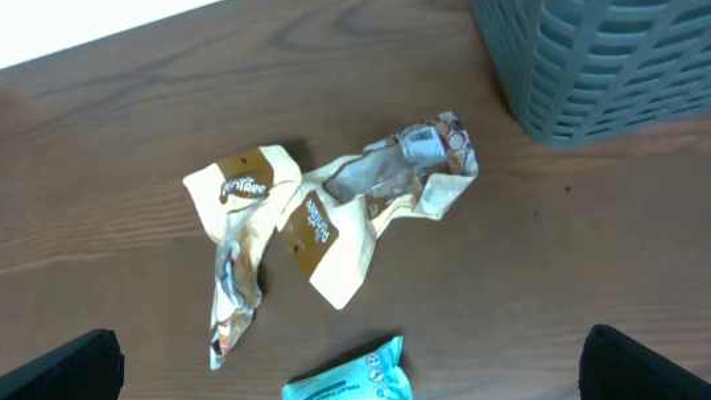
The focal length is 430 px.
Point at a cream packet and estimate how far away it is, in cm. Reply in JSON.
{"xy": [413, 172], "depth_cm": 40.4}
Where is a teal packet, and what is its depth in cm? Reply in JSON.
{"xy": [366, 387], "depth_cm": 35.4}
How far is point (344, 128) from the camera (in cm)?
49.3
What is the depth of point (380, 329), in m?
0.41
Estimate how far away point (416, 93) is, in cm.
48.4
